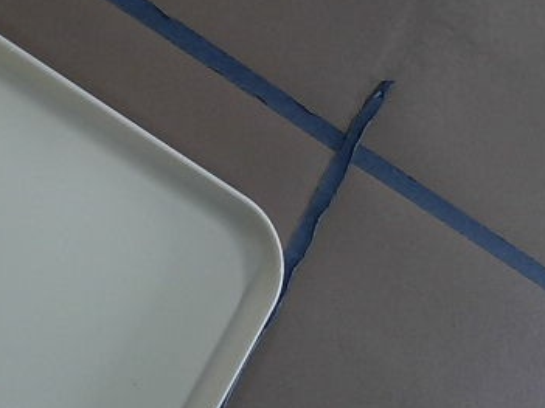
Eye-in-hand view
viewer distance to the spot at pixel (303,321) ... 0.326 meters
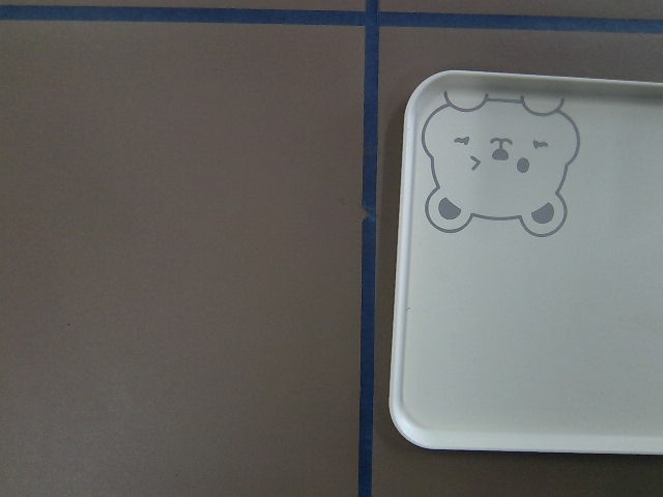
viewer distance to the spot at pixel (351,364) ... 0.354 meters
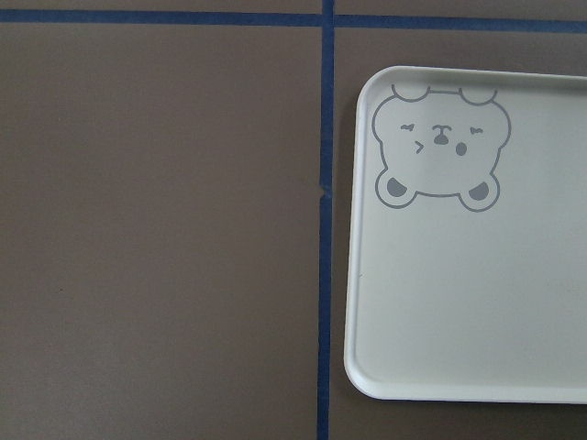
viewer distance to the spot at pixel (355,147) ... 0.343 meters
